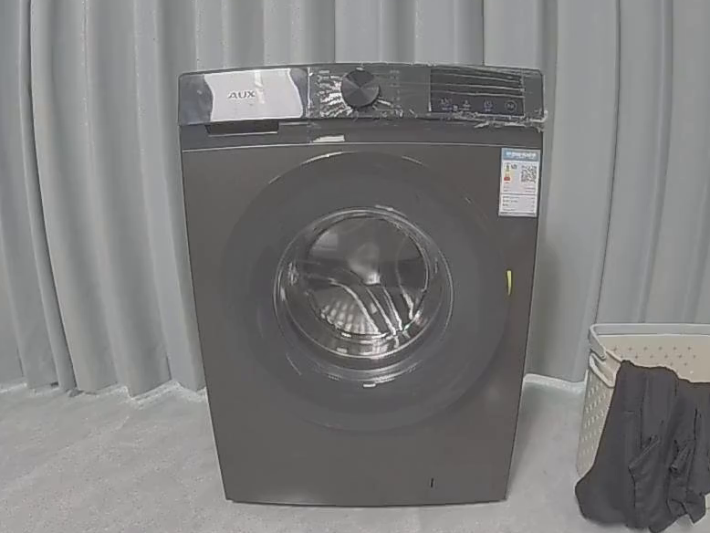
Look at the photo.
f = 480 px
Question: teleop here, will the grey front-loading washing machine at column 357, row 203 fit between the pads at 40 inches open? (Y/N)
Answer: Y

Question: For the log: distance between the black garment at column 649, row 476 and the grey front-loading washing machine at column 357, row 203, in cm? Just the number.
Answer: 68.5

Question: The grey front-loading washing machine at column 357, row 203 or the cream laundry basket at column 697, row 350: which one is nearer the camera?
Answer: grey front-loading washing machine

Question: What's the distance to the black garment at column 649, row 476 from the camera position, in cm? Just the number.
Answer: 73.9

